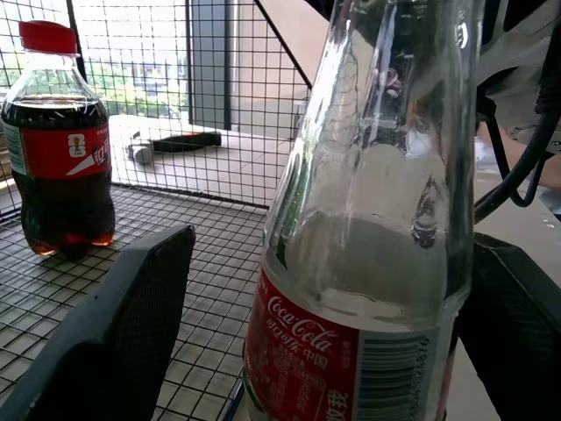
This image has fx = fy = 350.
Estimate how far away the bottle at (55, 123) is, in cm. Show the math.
Real size ≈ 15.9 cm
Edges: (36, 21), (81, 256)
Size in the image = sqrt((81 - 36)^2 + (256 - 21)^2) = 239 px
Depth = focal length * real size / size in the image = 350 * 15.9 / 239 = 23.3 cm
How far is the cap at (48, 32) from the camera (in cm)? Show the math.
Real size ≈ 1.8 cm
Edges: (47, 52), (49, 21)
Size in the image = sqrt((49 - 47)^2 + (52 - 21)^2) = 31 px
Depth = focal length * real size / size in the image = 350 * 1.8 / 31 = 20.3 cm
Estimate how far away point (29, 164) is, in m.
0.23
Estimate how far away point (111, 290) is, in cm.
6.3
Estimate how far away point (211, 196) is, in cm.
37.6
